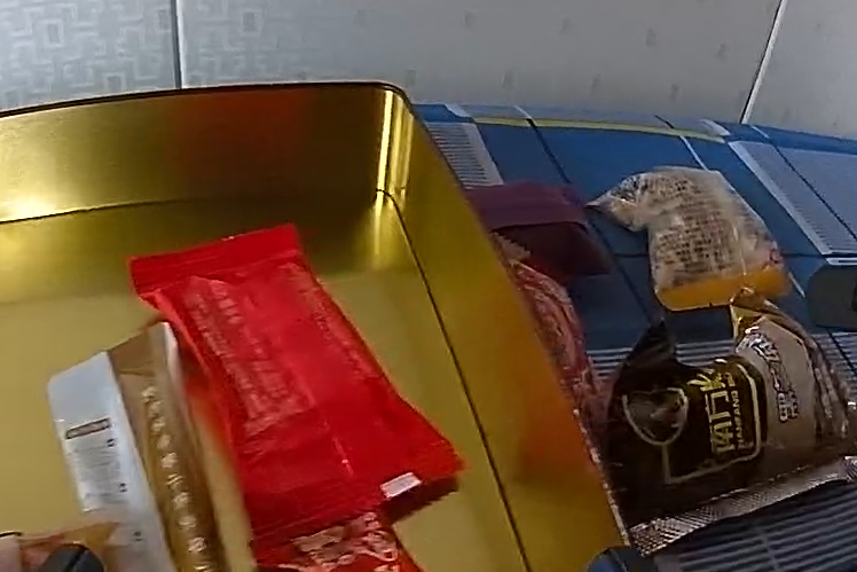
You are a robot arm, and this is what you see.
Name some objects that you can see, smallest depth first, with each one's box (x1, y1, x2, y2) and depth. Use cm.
1. red candy wrapper: [131, 225, 462, 542]; 19.6 cm
2. packaged bread: [591, 167, 791, 311]; 25.4 cm

